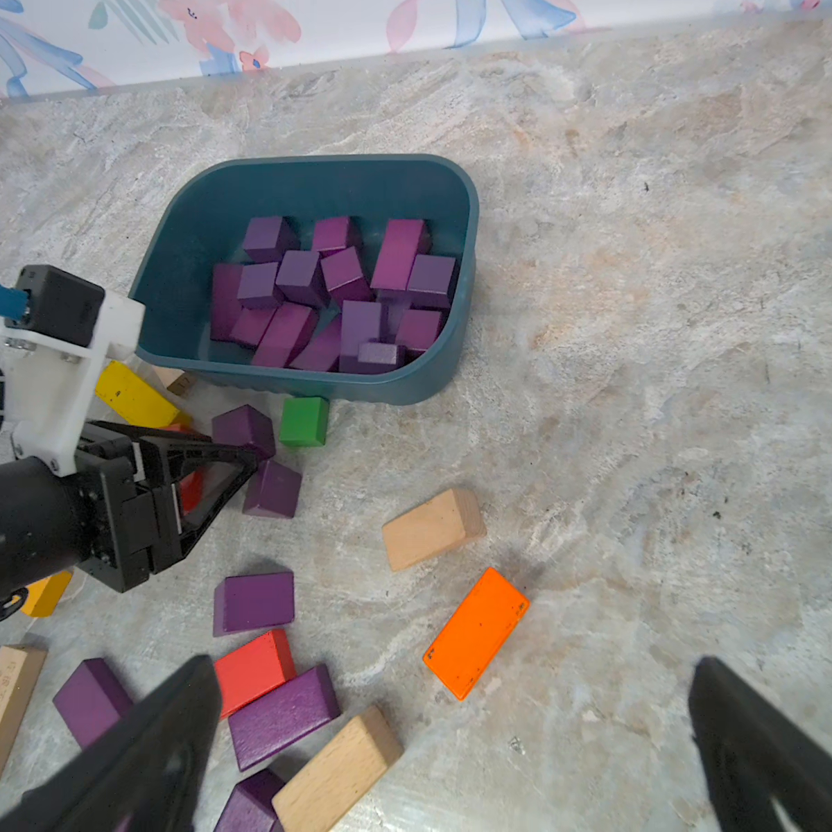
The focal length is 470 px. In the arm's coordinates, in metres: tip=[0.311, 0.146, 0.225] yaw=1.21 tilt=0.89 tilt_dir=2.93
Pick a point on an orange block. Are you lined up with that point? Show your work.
Orange block: at (475, 634)
Spot straight below the gripper: (530, 650)
Error right in the image ≈ -0.028 m
Error up in the image ≈ 0.009 m
Image right, in the arm's axes = (cos(yaw), sin(yaw)) = (cos(1.21), sin(1.21)) = (0.353, 0.936)
Image up, in the arm's axes = (-sin(yaw), cos(yaw)) = (-0.936, 0.353)
Move = error right × image right + error up × image up = -0.028 × (0.353, 0.936) + 0.009 × (-0.936, 0.353) = (-0.018, -0.023) m
New position = tip + move = (0.311, 0.146) + (-0.018, -0.023) = (0.293, 0.123) m
Distance to move = √((-0.018)² + (-0.023)²) = 0.029 m
Lined up (within 0.02 m)? 0.029 ≥ 0.02, so no
